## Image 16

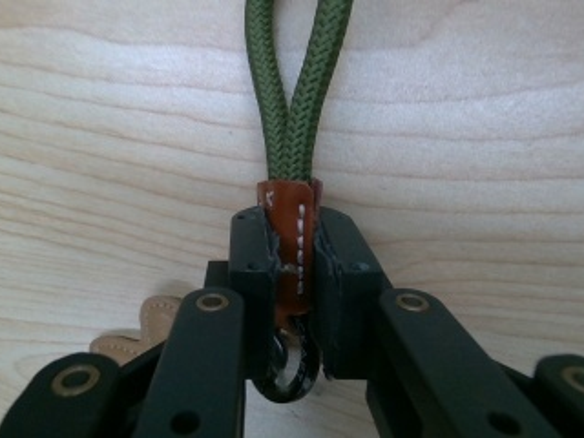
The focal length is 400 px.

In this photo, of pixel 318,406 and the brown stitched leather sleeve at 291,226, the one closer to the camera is the brown stitched leather sleeve at 291,226.
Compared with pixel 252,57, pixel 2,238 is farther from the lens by 30 mm.
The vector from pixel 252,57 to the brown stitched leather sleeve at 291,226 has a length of 43 mm.
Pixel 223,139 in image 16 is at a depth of 115 mm.
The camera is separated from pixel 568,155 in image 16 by 107 mm.
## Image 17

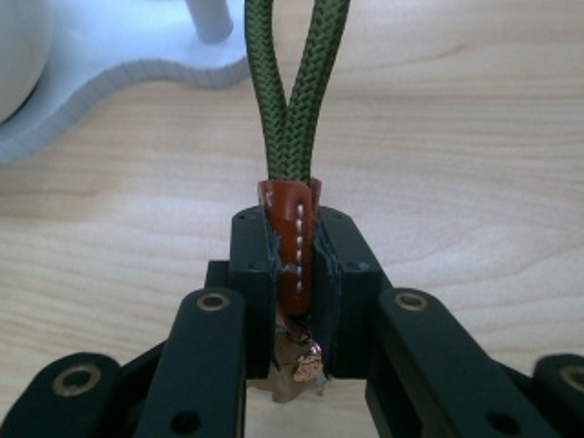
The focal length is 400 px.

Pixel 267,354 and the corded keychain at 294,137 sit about 46 mm from each other.
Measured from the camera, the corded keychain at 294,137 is 89 mm away.
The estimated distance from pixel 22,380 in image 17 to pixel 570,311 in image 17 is 245 mm.
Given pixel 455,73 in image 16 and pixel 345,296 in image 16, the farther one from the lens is pixel 455,73 in image 16.
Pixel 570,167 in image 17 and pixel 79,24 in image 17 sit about 267 mm from each other.
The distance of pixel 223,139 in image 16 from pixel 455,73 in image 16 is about 65 mm.
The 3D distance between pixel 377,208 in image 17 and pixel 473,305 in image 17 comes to 58 mm.
